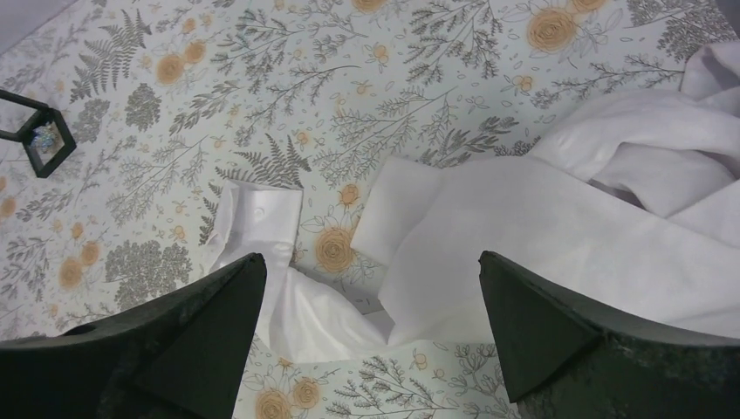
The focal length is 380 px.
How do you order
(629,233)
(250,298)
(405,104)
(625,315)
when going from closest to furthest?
(625,315) → (250,298) → (629,233) → (405,104)

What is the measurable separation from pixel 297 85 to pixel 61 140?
0.355 metres

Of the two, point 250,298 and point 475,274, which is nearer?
point 250,298

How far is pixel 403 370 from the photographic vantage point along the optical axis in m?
0.337

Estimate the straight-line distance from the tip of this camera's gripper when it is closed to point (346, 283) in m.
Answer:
0.220

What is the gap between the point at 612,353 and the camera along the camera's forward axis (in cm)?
6.6

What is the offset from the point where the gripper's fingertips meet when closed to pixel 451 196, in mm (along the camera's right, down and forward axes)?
(58, -31, 128)

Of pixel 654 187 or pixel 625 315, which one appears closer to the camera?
pixel 625 315

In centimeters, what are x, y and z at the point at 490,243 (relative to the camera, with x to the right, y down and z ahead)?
(7.6, 1.9, 24.4)

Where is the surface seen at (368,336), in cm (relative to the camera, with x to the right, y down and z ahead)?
(-0.4, 9.4, 28.8)

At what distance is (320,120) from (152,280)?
0.269 m

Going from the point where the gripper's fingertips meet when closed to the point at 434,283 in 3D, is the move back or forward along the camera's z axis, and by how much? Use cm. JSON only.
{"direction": "forward", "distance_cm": 11.0}

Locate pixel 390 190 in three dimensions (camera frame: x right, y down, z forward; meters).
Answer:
(0.016, -0.022, 0.354)

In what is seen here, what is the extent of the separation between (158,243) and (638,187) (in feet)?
1.518

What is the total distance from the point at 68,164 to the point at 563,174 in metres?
0.588

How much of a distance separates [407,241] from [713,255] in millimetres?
180

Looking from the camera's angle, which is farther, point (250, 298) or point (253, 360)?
point (253, 360)

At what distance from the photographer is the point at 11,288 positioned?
505mm

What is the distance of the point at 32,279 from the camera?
49.5cm

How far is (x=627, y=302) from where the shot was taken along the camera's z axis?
0.209 metres

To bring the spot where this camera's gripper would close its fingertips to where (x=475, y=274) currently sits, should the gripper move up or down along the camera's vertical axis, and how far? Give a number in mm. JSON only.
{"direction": "down", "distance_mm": 21}

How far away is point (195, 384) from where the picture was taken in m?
0.092

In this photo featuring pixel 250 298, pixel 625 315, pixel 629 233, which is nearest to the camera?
pixel 625 315

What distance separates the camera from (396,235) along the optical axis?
35.0cm

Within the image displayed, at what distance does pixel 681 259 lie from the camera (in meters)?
0.202

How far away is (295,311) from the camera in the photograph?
1.132ft
